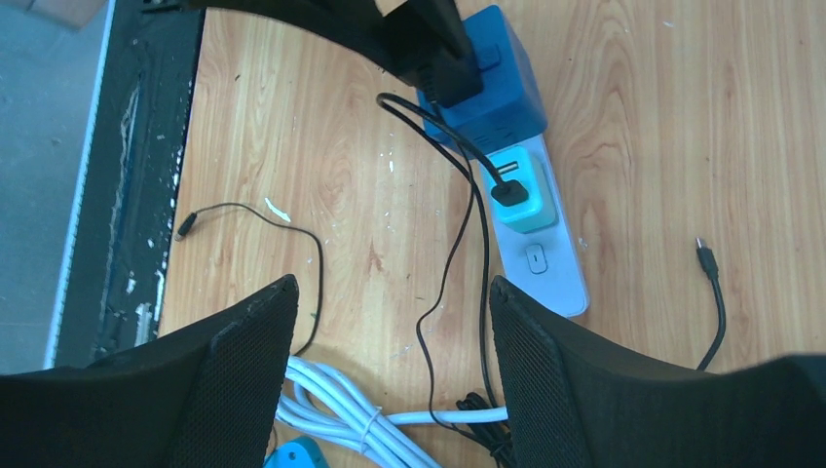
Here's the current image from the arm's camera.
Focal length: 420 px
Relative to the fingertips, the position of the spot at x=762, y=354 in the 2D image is lower.
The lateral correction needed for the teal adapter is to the right.
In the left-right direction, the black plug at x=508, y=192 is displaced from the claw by 0.056 m right.
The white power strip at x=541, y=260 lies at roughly 0.258 m from the camera.
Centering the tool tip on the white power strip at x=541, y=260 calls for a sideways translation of 0.087 m right.
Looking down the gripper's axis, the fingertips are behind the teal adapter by 0.067 m.
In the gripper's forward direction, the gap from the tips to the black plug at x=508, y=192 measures 0.072 m.
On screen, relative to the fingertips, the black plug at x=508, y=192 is higher.
